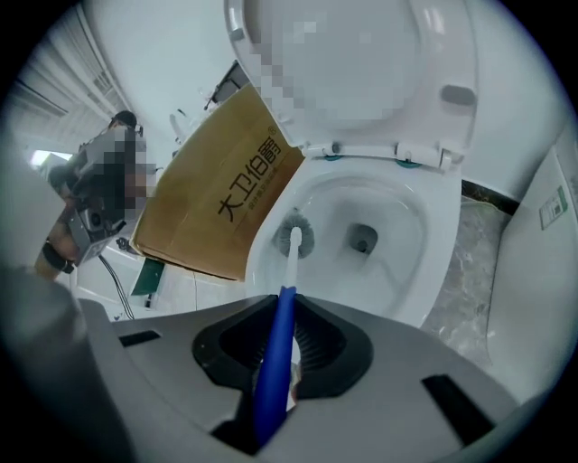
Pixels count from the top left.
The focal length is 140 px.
Question: Is it the case that point <337, 242> is closer to the camera than point <330, 116>?
Answer: no

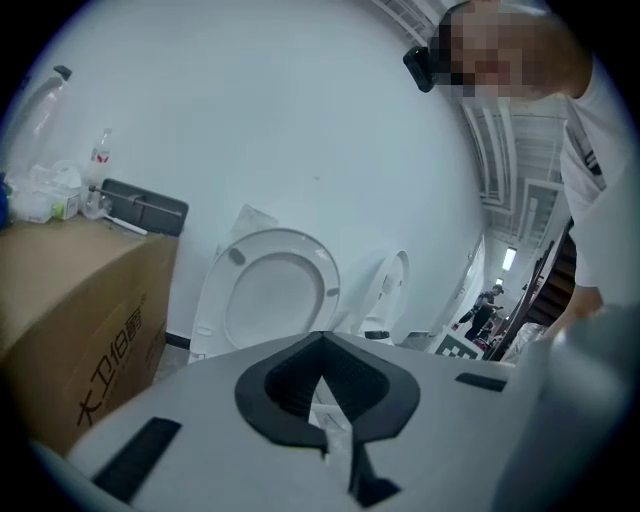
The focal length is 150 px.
Question: Is it the case that point <458, 299> is closer to the camera than point <411, 245>?
Answer: no

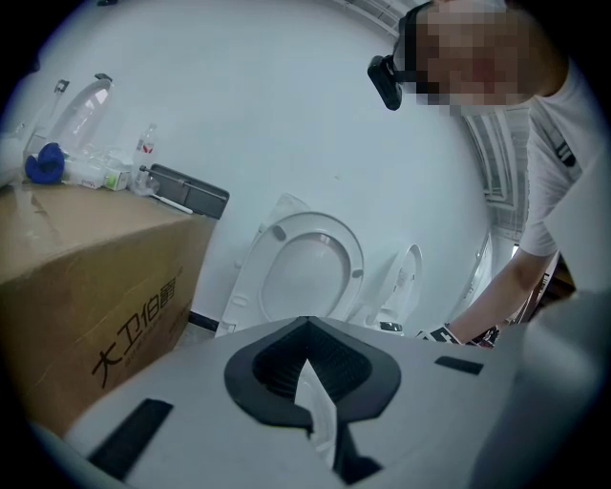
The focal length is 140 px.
Question: Is it the case that point <224, 280> is closer to the camera than point <319, 272>?
Answer: no

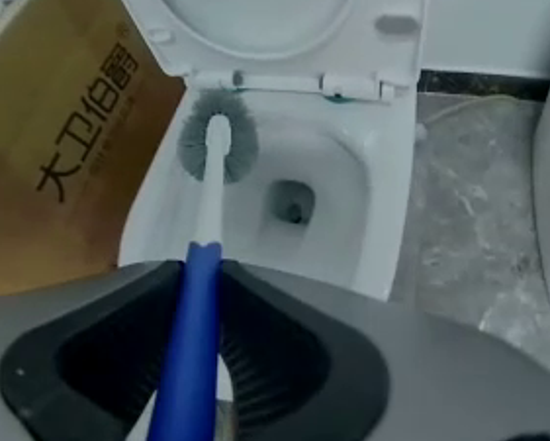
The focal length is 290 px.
Question: Is it the case that point <349, 189> is closer to the camera than point <167, 6>?
Answer: no

